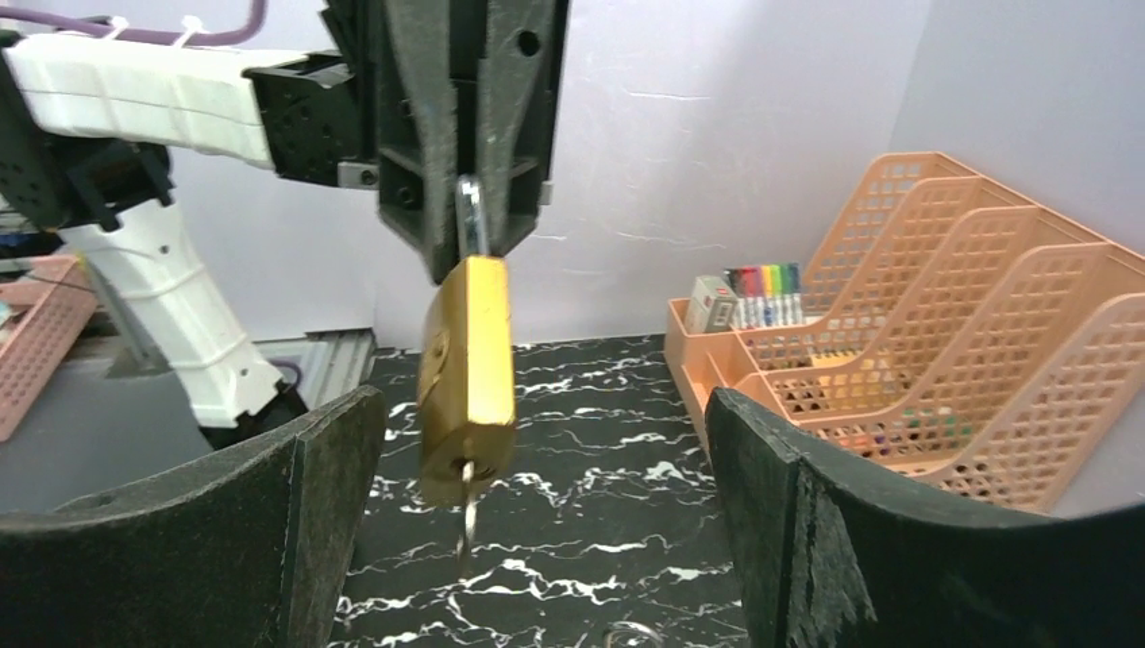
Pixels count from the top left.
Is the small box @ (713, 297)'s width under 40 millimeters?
no
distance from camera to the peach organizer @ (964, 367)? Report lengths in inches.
Around 22.6 inches.
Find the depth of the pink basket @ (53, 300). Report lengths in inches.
Close to 31.5 inches.
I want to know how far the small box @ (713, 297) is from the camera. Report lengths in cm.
Maybe 70.8 centimeters.
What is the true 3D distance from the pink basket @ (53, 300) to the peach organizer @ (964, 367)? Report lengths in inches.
About 44.6 inches apart.
